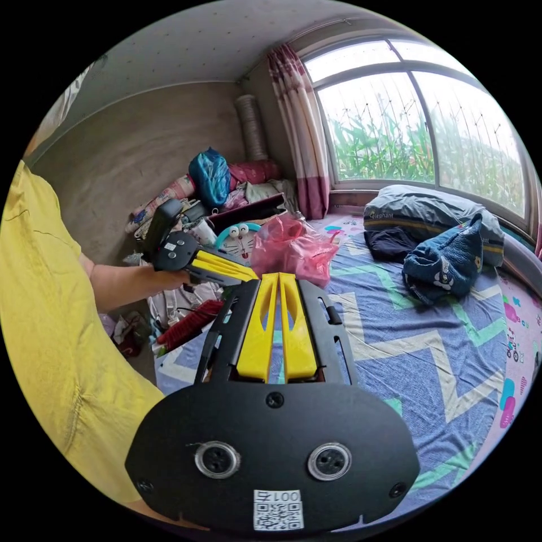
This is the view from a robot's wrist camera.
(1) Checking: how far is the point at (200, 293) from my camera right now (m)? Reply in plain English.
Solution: About 0.66 m from the camera.
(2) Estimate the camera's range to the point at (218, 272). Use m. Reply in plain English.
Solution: The point at (218, 272) sits about 0.23 m away.
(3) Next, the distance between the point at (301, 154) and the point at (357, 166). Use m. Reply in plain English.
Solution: Just about 0.68 m.
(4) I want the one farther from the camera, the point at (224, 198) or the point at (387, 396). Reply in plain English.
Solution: That would be the point at (224, 198).
